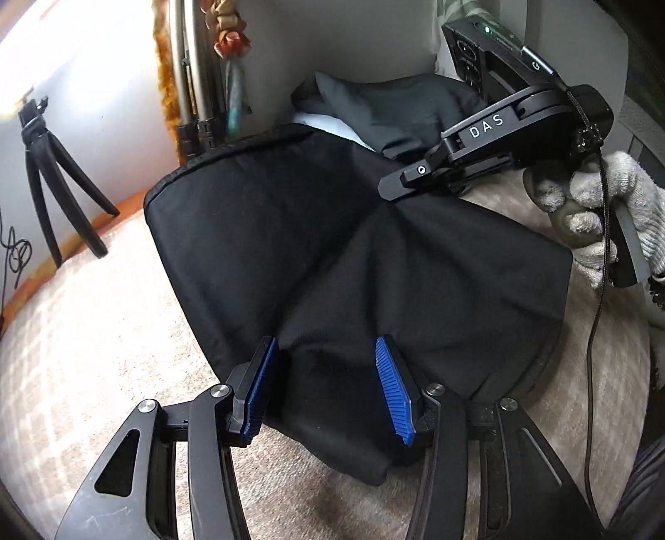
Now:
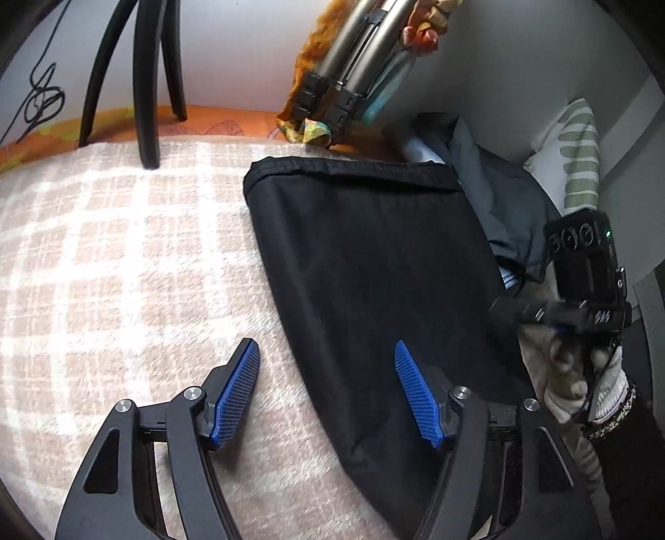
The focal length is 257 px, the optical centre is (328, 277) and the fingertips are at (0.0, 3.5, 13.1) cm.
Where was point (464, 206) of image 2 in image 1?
[327, 139]
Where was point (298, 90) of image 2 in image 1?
[179, 144]
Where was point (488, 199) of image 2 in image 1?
[366, 117]
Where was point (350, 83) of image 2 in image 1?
[200, 114]
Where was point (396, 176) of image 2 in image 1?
[244, 146]
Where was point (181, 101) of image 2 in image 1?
[108, 204]
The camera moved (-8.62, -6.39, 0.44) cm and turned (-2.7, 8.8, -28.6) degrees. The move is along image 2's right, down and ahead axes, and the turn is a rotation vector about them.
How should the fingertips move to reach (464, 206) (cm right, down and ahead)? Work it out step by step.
In image 1: (327, 139)
Lens distortion: too large to triangulate
Depth by eye ≈ 21.1 cm
Right of the camera ≈ 12.7 cm
Down from the camera ≈ -6.7 cm
Offset = (right, down, depth) - fingertips = (12.7, -6.7, 21.1) - (0.0, 3.5, 13.1) = (12.7, -10.2, 8.0) cm
Between the fingers? no
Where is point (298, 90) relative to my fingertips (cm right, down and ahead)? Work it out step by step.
In image 1: (179, 144)
Lens distortion: too large to triangulate
Depth by eye ≈ 22.3 cm
Right of the camera ≈ -3.3 cm
Down from the camera ≈ -20.3 cm
Offset = (right, down, depth) - fingertips = (-3.3, -20.3, 22.3) - (0.0, 3.5, 13.1) = (-3.3, -23.8, 9.2) cm
Between the fingers? no
